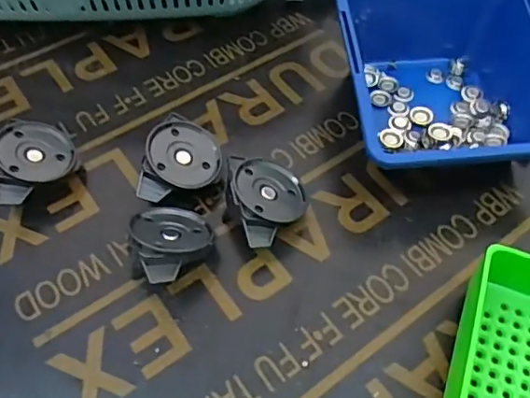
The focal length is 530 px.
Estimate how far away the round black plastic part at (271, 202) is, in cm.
28.8
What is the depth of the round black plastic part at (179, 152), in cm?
30.3
